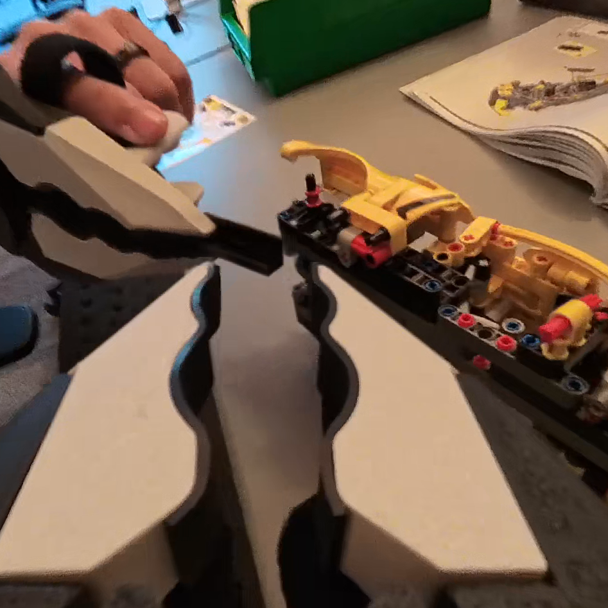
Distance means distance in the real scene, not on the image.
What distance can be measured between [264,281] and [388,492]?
0.319 metres

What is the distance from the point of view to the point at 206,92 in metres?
0.678

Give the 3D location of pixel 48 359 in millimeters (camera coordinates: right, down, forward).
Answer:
(-603, 133, 1171)

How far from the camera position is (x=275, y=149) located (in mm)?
525

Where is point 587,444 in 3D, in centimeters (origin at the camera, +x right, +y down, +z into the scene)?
(8.7, 4.4, 16.5)

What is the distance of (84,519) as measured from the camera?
0.066 meters

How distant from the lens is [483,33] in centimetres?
59.2

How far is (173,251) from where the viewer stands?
0.169m

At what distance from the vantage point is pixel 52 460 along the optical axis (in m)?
0.074

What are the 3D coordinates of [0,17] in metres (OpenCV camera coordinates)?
(-2.321, -2.164, 3.886)

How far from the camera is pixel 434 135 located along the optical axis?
1.539ft

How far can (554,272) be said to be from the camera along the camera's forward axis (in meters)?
0.217

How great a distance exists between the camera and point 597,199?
1.157 ft
